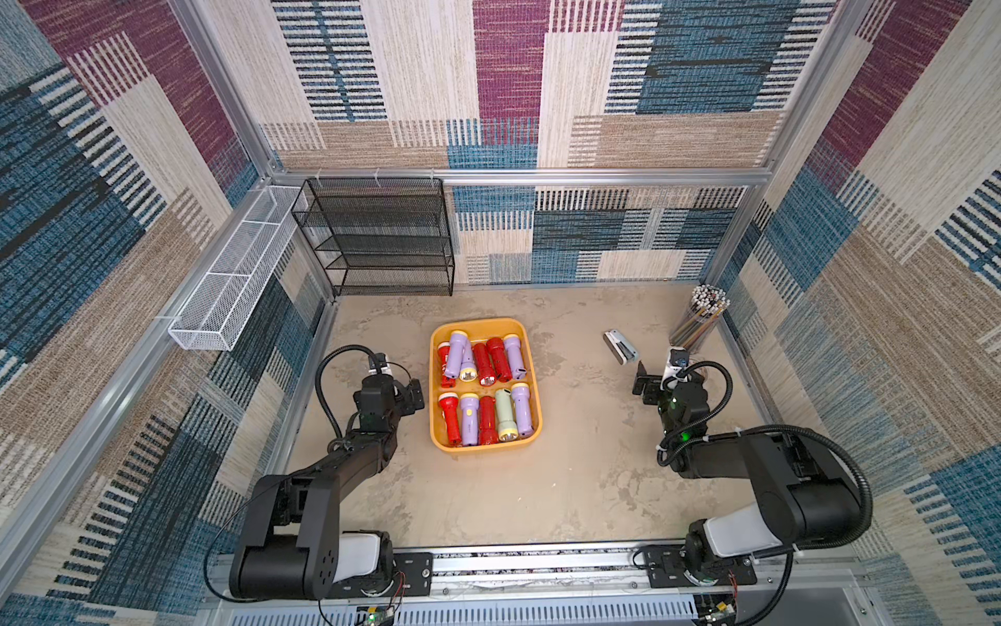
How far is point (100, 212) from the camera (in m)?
0.56
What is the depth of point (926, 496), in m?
0.63
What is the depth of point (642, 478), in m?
0.86
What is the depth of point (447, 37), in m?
0.74
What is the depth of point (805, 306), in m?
0.87
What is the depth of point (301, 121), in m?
0.86
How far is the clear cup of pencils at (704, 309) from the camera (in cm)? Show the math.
Edge pixels: (693, 332), (716, 286)
Real size ≈ 12.2 cm
Size in pixels = √((716 - 693)² + (332 - 286)²) = 51 px
Focal length ≈ 400 px
Distance from the camera = focal length · real size / size in pixels = 400 · 12.2 / 51 = 95.7 cm
